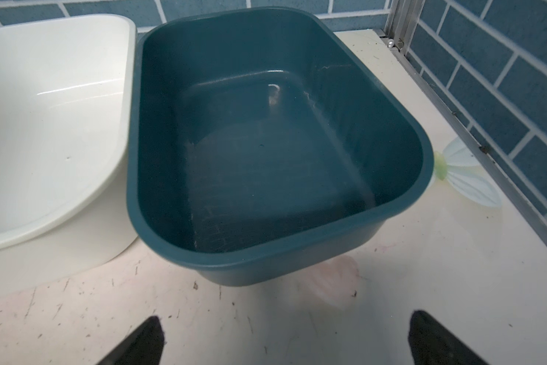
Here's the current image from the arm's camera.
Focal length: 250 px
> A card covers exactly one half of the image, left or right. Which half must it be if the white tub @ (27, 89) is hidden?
Left.
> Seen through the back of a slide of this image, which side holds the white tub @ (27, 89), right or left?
Right.
